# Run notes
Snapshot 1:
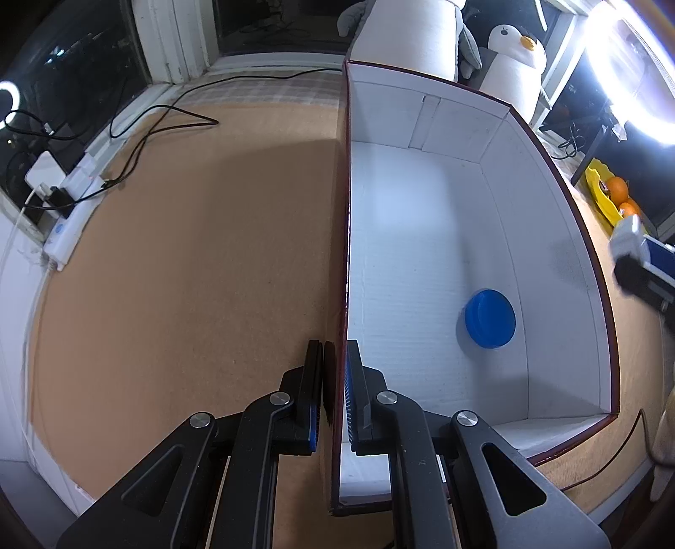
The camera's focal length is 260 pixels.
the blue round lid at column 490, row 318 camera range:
18.2 centimeters.
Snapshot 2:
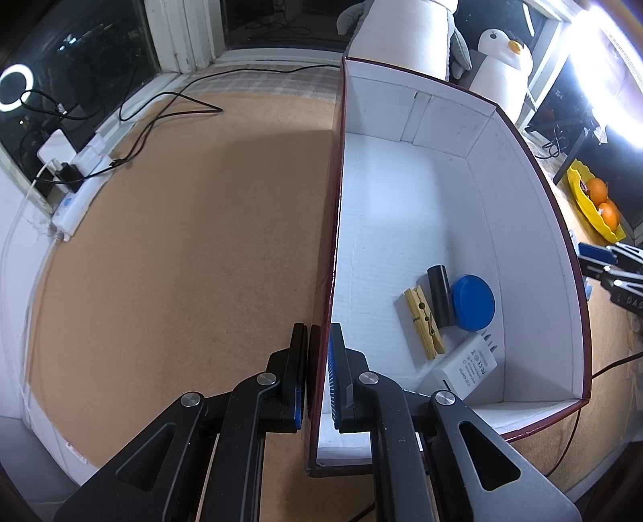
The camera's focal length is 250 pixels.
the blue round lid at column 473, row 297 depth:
18.2 centimeters.
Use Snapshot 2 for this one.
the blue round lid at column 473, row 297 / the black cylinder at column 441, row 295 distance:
3.4 centimeters.
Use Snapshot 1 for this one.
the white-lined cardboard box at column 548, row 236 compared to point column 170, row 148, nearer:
The white-lined cardboard box at column 548, row 236.
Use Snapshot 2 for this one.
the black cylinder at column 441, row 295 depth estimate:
18.4 centimeters.
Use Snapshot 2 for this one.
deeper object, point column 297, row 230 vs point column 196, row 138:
Point column 196, row 138.
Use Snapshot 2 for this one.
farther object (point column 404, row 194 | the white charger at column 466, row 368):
Point column 404, row 194.
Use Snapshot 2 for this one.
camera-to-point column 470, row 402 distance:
16.0 centimeters.
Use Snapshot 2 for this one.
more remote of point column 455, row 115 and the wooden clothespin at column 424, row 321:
Point column 455, row 115.
